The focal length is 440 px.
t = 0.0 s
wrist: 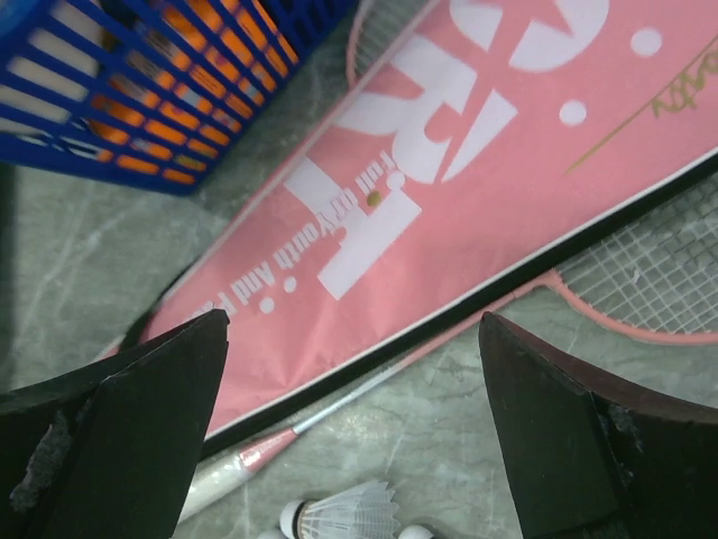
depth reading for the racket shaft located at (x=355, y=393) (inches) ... 12.3
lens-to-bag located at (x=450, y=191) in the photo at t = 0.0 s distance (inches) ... 11.2
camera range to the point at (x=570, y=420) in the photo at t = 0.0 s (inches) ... 3.2
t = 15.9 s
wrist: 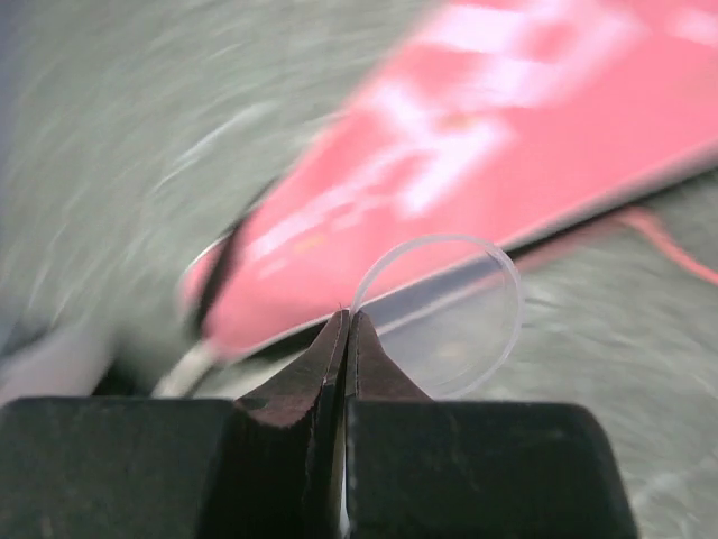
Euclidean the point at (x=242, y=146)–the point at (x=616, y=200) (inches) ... 12.4
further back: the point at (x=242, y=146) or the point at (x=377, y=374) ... point at (x=242, y=146)
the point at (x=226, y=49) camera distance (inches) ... 16.5
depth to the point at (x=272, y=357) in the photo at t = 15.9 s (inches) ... 14.4
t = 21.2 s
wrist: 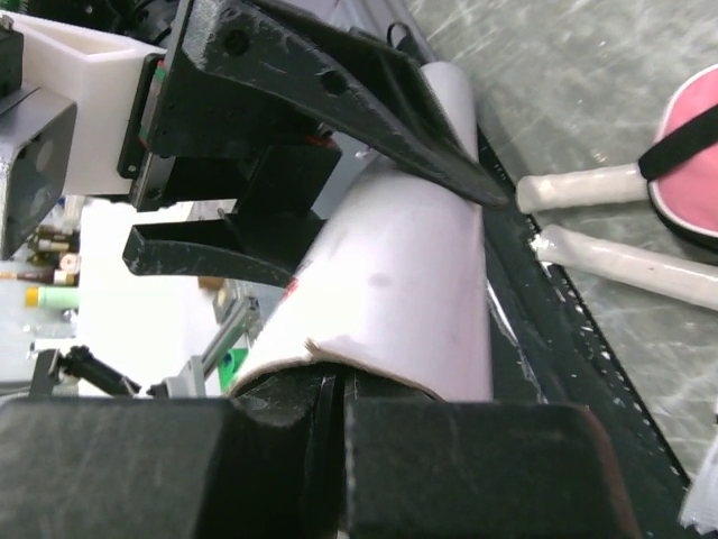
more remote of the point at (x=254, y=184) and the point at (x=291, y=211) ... point at (x=291, y=211)
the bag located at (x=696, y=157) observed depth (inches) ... 9.6
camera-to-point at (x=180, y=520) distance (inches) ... 1.1
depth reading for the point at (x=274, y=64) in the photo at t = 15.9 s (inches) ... 15.5
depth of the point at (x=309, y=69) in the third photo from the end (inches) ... 14.4
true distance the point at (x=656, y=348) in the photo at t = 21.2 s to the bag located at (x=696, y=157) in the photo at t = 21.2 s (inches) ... 5.0
